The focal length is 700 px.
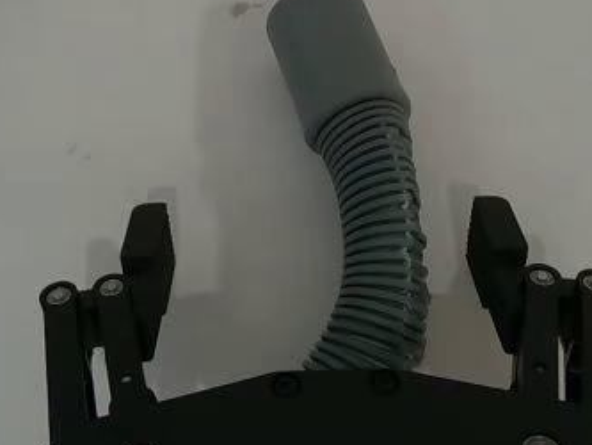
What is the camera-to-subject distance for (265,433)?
0.368 feet

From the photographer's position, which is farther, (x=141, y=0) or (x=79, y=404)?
(x=141, y=0)

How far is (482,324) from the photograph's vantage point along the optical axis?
0.166 m

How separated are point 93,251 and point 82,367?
0.169 ft

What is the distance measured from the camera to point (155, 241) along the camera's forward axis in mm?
161

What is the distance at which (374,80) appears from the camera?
151mm

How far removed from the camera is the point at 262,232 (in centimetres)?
18.3

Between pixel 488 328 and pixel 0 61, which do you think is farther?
pixel 0 61

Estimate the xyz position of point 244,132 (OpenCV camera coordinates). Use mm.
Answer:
(-14, -25, 190)

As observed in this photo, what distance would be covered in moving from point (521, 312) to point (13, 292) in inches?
4.91

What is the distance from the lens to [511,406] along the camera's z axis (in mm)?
116

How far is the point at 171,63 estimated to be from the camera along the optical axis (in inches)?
7.71

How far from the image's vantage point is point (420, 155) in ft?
0.594

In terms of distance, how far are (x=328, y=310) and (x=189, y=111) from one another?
6.7 centimetres

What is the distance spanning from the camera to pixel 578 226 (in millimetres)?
174

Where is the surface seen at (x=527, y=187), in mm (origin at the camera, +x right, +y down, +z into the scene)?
(59, -9, 178)

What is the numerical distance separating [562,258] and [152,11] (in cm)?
13.2

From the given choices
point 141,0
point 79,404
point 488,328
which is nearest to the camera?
point 79,404

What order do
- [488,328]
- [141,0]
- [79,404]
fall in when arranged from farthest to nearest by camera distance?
[141,0]
[488,328]
[79,404]

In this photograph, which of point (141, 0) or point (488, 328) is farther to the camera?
point (141, 0)

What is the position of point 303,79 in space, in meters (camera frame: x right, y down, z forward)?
(0.002, -0.033, 0.157)

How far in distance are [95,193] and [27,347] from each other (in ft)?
0.140
